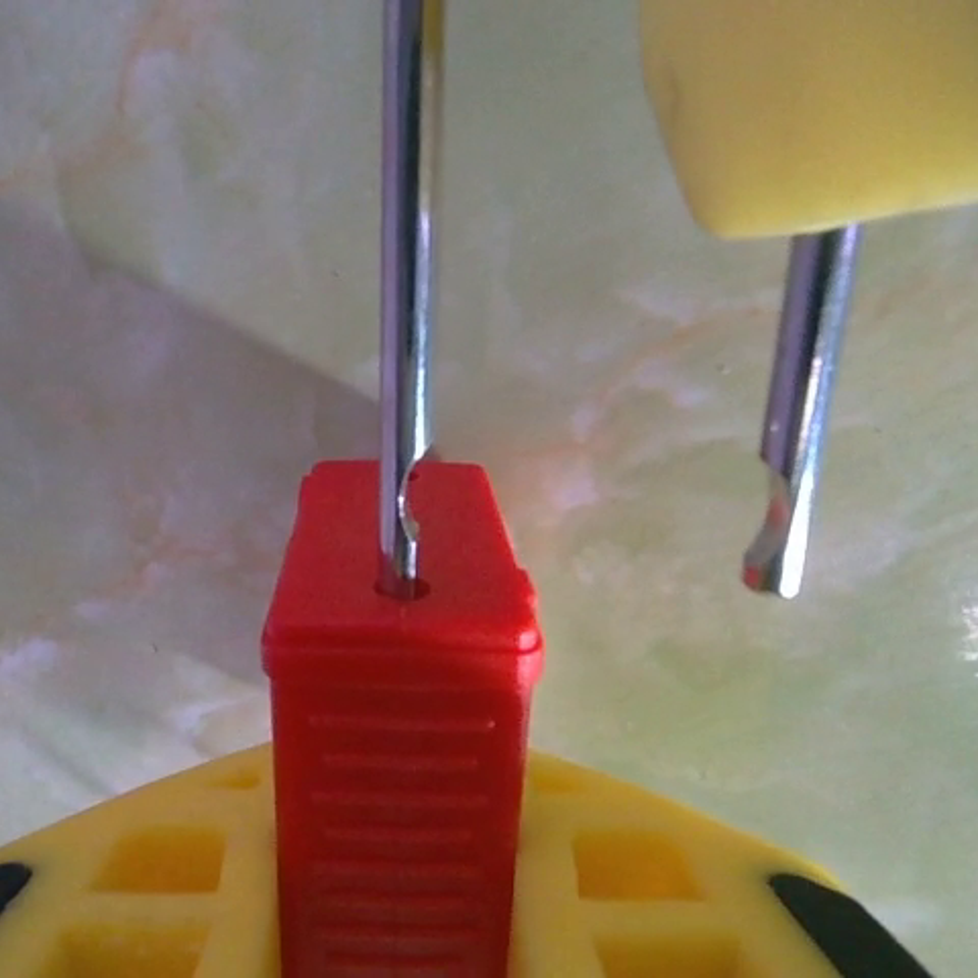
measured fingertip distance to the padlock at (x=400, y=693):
4 centimeters
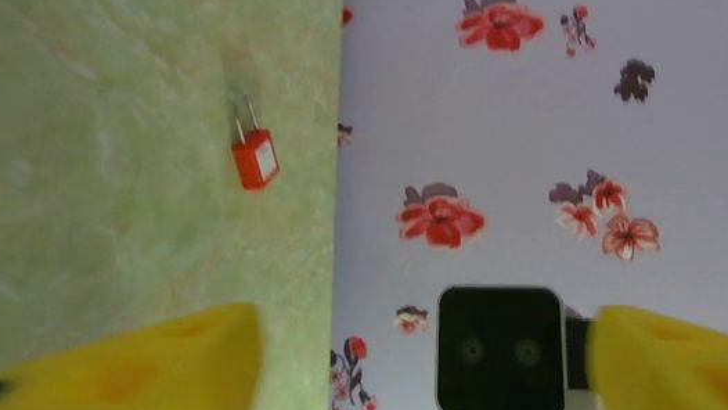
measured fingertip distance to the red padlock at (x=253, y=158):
42 centimeters
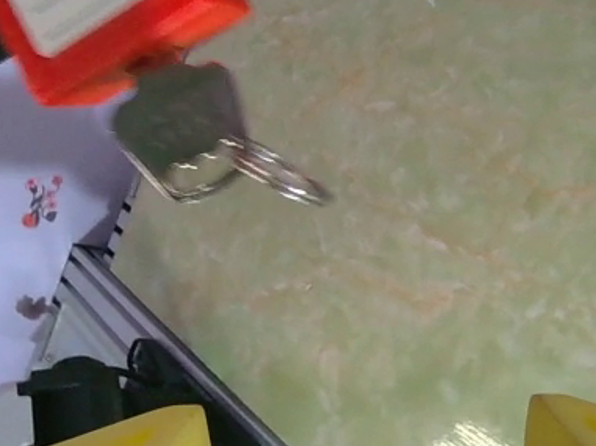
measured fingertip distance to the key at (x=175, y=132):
6 centimeters
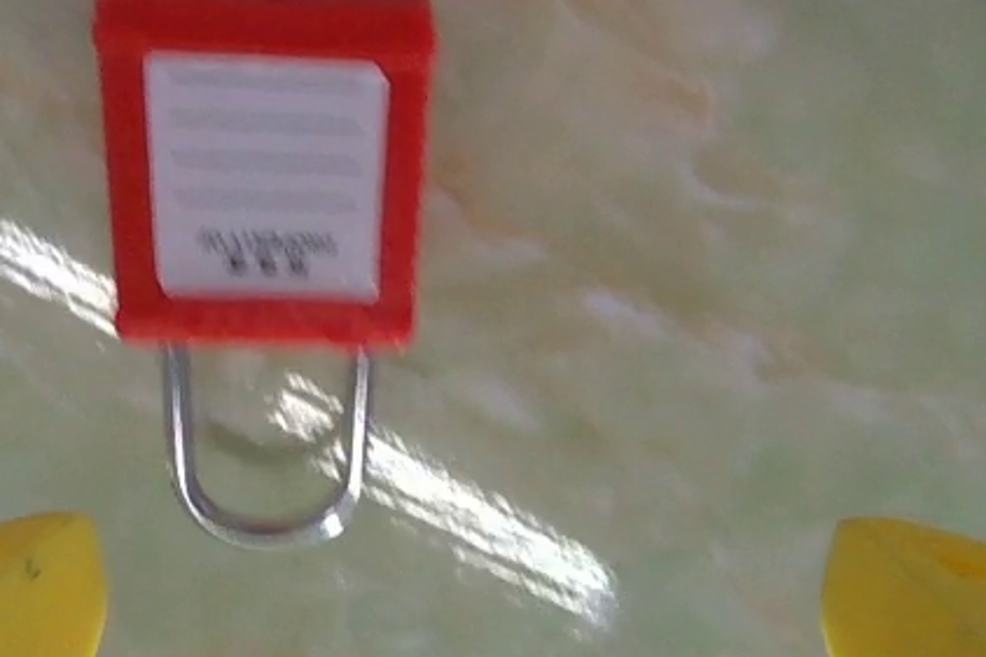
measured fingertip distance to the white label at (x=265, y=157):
5 centimeters
